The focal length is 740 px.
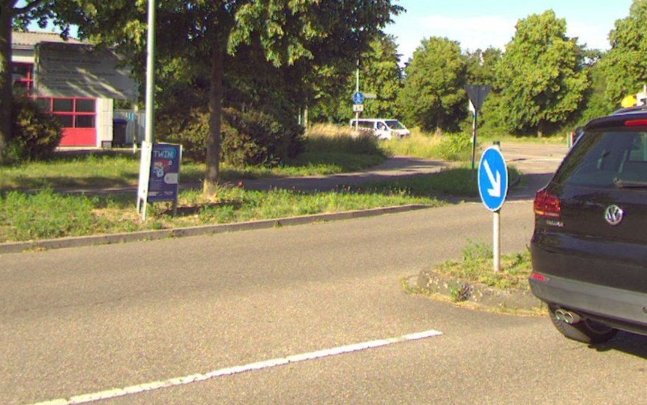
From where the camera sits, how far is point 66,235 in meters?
10.0

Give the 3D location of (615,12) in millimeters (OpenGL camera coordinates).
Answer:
(24721, 15490, -62545)

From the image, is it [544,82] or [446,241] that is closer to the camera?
[446,241]

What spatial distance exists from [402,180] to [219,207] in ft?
27.4

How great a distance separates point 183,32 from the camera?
14512mm

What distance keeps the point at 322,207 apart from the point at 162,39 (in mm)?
4073

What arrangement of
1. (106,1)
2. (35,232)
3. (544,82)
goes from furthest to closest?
(544,82) → (106,1) → (35,232)

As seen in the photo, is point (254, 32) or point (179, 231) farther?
point (254, 32)

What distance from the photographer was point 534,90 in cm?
7028

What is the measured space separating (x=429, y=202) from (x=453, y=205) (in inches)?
33.6

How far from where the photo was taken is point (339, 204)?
14070mm

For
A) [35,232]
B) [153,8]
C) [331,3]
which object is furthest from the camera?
[331,3]

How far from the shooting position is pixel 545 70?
219 feet

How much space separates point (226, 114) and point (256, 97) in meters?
3.69

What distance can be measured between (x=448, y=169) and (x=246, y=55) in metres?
8.22

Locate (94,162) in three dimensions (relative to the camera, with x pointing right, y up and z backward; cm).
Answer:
(-606, 101, -1918)

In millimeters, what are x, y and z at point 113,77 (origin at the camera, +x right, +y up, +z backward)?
(-6619, 3761, -22678)

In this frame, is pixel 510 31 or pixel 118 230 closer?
pixel 118 230

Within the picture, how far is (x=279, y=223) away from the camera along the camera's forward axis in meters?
12.0

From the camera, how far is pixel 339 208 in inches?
536

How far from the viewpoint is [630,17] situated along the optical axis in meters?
63.3

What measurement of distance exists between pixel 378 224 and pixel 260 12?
3.98 m

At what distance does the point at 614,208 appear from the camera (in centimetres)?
446
